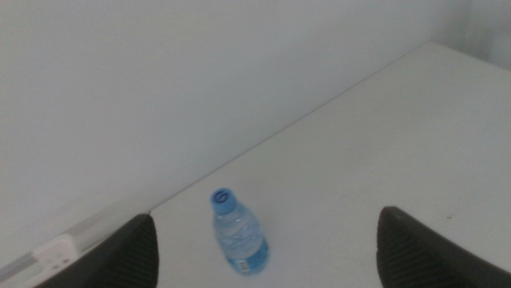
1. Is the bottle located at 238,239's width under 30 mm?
no
